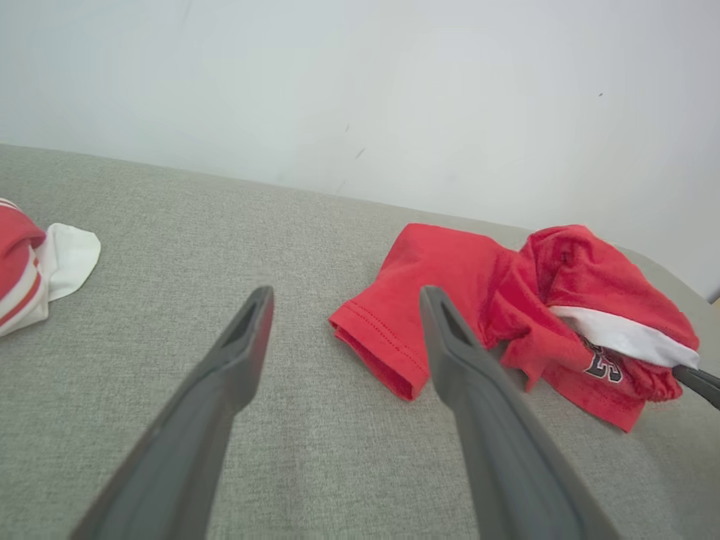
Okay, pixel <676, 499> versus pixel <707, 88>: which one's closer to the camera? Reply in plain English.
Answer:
I'd say pixel <676, 499>.
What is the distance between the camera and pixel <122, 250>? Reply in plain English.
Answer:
That's 23.9 centimetres.
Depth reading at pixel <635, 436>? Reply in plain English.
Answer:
Roughly 27.0 centimetres.
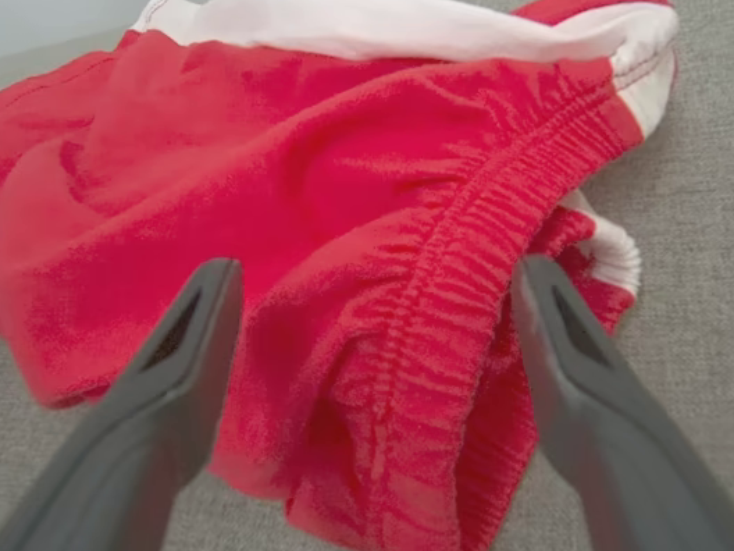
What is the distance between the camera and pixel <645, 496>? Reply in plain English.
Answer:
That's 6.9 centimetres.
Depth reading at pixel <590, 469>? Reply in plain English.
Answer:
Roughly 7.7 centimetres.
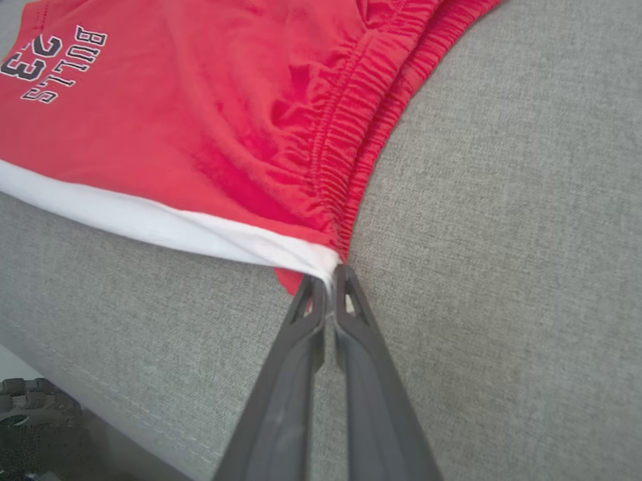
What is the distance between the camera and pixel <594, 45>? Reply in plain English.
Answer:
That's 12.7 centimetres.
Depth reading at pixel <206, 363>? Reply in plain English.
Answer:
Roughly 12.5 centimetres.
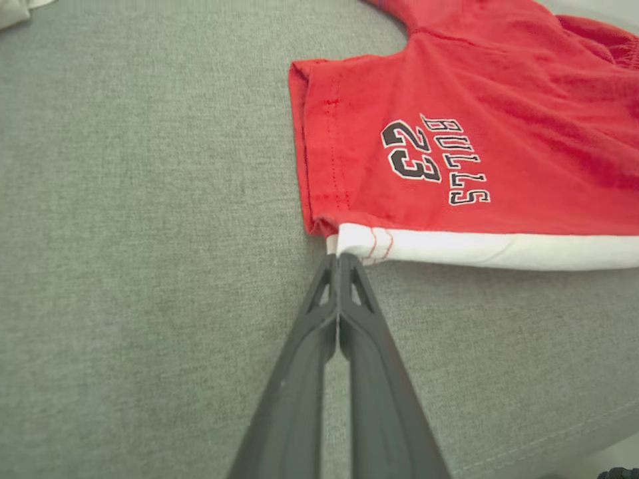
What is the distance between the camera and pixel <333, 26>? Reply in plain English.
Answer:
That's 20.2 centimetres.
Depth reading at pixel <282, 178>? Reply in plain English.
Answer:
Roughly 14.7 centimetres.
